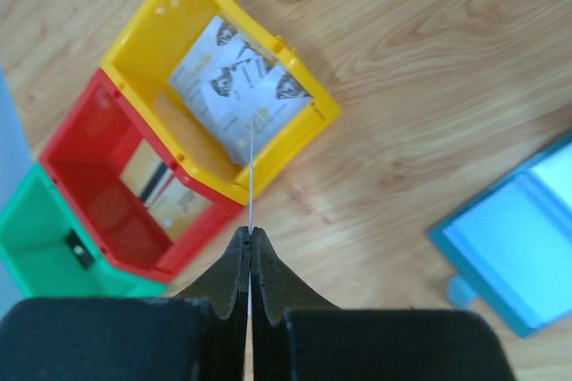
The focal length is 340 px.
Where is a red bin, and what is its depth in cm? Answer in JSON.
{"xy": [150, 242], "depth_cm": 36.3}
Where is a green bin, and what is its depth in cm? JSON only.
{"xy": [48, 250], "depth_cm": 41.5}
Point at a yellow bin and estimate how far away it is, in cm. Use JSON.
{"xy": [150, 47], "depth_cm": 31.6}
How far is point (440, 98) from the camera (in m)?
0.276
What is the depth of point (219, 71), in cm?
33.5
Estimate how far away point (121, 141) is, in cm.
39.2
